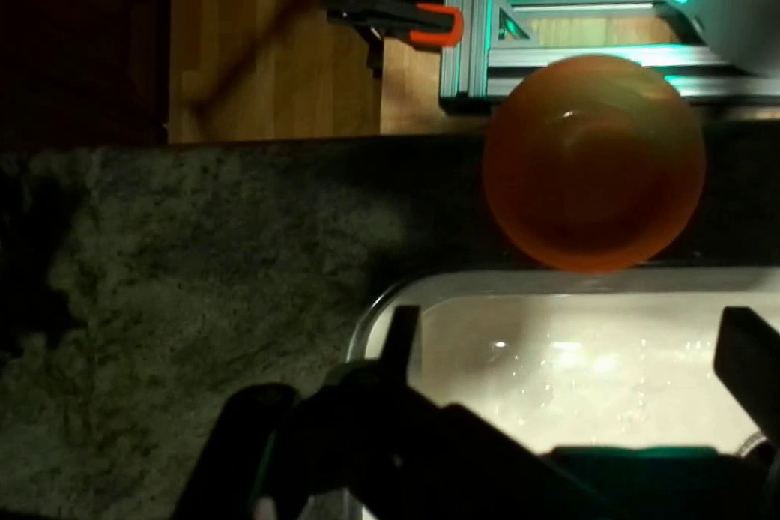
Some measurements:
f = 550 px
Query: Is the strip of image to the left of the round orange bowl located at [593, 165] narrower than the strip to its right?
Result: no
Query: A vertical line starts at the photo's centre and slides sideways. To reach a side edge without ever crossing the sink located at [766, 279], which way should it slide, right or left?
Result: left
